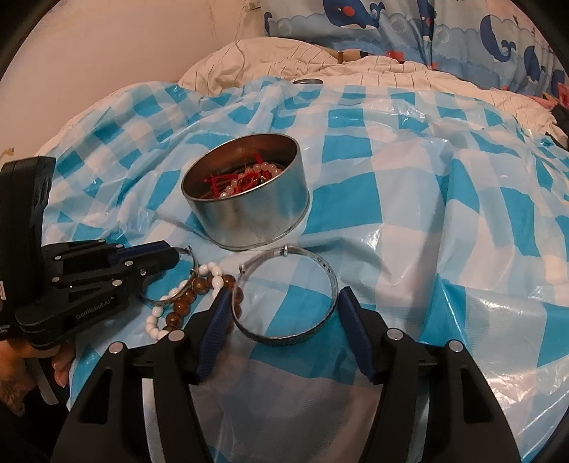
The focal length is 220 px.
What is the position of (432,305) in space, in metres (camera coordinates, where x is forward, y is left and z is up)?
(0.080, -0.066, -0.030)

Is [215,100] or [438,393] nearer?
[438,393]

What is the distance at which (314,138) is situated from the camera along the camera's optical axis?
254mm

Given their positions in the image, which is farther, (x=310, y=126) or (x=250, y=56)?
(x=250, y=56)

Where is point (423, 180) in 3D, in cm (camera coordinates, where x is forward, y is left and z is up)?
(14.1, -10.7, 4.5)

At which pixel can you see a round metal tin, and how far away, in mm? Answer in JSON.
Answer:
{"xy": [248, 221], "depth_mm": 144}

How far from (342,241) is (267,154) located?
0.11 metres

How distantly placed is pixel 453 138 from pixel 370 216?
0.542 feet

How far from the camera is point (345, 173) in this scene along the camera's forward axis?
0.597ft

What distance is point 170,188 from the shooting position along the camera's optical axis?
22.2 centimetres

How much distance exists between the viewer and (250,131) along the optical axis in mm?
263

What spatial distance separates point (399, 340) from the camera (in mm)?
68

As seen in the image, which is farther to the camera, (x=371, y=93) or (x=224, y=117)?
(x=371, y=93)

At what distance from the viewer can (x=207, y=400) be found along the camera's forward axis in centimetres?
8.2

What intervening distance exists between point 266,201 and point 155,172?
0.766ft

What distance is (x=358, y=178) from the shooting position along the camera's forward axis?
16.5cm

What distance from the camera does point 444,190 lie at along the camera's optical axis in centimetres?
13.5

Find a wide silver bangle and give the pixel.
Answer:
[328, 274]

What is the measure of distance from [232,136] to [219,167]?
0.424 feet
